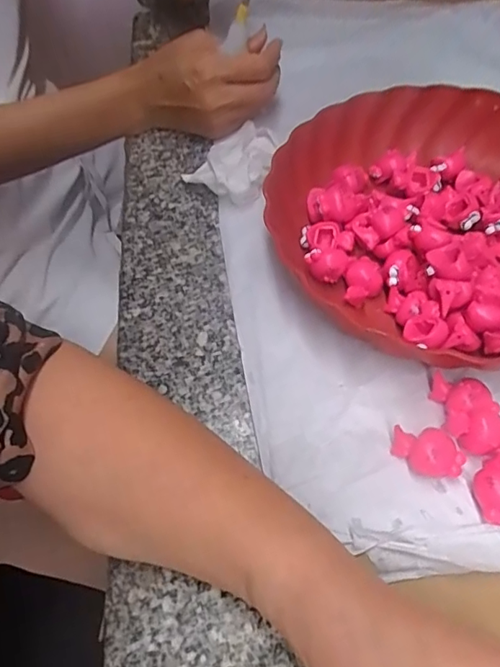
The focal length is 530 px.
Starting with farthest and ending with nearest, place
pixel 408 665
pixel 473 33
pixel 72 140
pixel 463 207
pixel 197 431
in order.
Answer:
1. pixel 473 33
2. pixel 72 140
3. pixel 463 207
4. pixel 197 431
5. pixel 408 665

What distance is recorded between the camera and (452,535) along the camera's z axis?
0.266 m

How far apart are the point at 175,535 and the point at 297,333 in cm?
15.2

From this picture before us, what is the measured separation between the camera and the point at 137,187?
1.441 feet

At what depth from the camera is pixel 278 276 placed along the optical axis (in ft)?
1.203

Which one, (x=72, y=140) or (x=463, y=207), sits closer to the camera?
(x=463, y=207)

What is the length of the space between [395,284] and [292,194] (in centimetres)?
10.3

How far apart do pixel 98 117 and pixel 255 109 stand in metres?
0.132

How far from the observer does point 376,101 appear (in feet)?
1.342

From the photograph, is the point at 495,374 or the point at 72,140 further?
the point at 72,140

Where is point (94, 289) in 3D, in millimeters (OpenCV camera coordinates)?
(-169, -47, 578)

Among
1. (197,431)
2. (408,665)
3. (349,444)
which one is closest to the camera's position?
(408,665)

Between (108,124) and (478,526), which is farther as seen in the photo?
(108,124)

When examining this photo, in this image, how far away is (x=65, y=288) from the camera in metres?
0.576

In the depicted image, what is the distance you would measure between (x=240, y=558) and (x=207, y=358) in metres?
0.149

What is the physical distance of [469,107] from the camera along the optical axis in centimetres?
41.3

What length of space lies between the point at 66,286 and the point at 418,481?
43.1 cm

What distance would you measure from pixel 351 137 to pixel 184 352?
21.5cm

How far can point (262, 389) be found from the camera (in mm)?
327

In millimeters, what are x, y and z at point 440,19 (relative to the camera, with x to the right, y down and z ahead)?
(192, -315, 536)

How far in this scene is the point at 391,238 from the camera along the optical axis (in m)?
0.355

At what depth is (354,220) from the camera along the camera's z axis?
368mm

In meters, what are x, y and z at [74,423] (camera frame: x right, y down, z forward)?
(-0.087, 0.044, 0.264)
